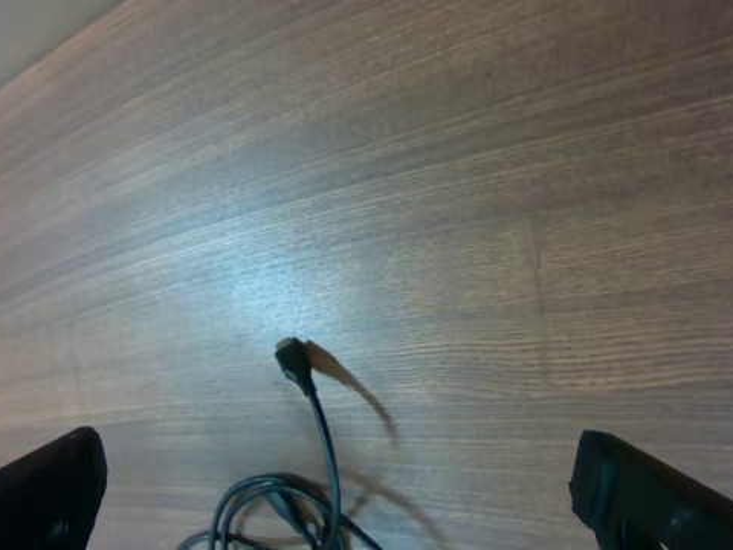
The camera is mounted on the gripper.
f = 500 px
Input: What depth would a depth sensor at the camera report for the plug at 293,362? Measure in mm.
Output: 354 millimetres
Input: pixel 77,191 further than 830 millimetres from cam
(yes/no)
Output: No
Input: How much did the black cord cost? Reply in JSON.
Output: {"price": null, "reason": "can't tell from the photo"}
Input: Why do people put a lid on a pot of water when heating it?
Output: A lid traps heat and steam, so the water boils sooner.
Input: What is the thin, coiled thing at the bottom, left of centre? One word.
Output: Cable
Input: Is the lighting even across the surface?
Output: No, there is a bright bluish-white glare left of centre, and the right side is darker.
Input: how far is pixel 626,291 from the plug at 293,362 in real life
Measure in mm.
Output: 216 millimetres
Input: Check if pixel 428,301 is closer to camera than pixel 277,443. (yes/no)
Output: Yes
